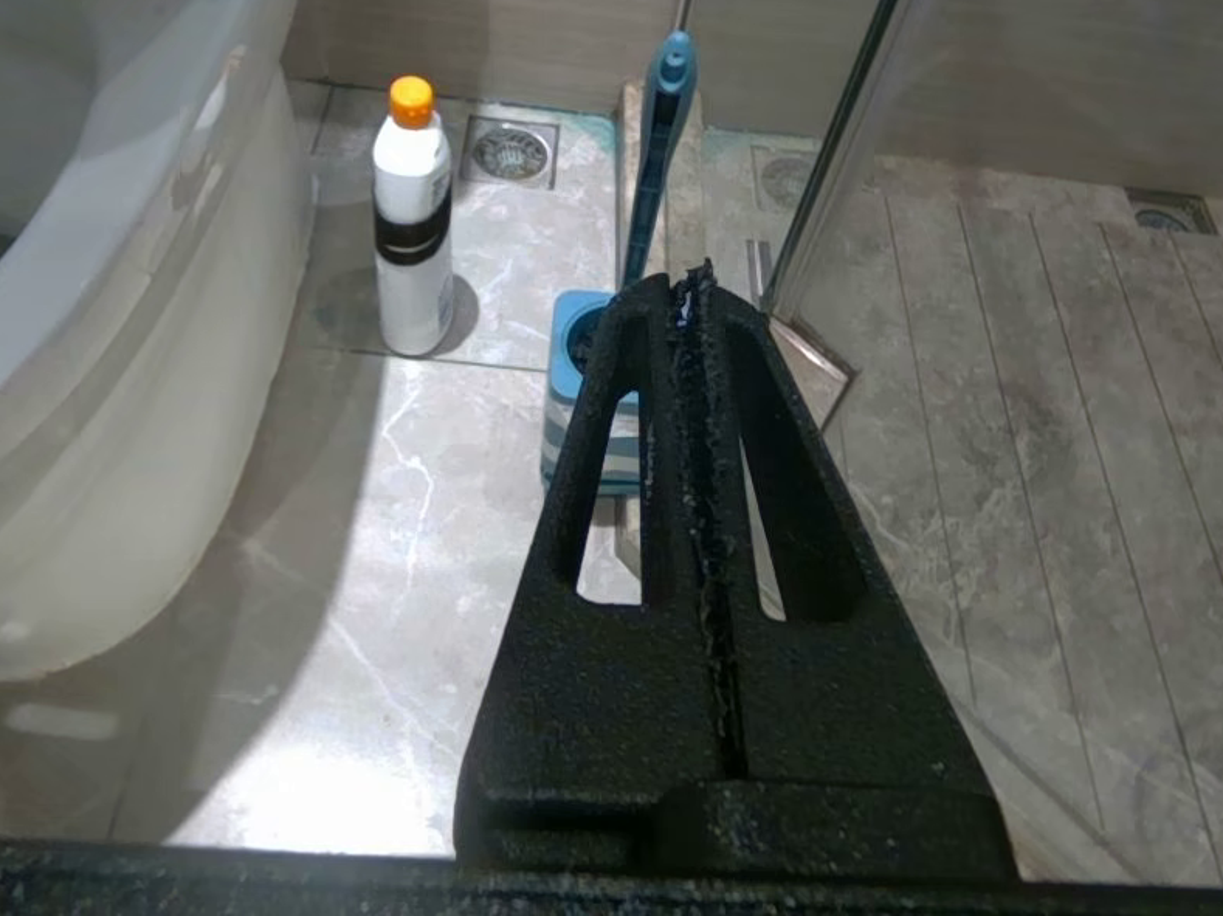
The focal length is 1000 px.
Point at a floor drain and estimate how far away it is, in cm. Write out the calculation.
Position in the image: (510, 151)
Opposite edges: (467, 147), (552, 157)
Size in the image = √((552 - 467)² + (157 - 147)²) = 86 px
Actual size ≈ 9.1 cm
Depth = focal length × actual size / size in the image = 1000 × 9.1 / 86 = 105.8 cm
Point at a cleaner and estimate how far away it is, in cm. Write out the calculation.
Position in the image: (408, 154)
Opposite edges: (374, 215), (450, 214)
Size in the image = √((450 - 374)² + (215 - 214)²) = 76 px
Actual size ≈ 6.1 cm
Depth = focal length × actual size / size in the image = 1000 × 6.1 / 76 = 80.3 cm
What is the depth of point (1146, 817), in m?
0.708
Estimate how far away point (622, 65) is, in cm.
105.9
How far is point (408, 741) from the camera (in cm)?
72.1
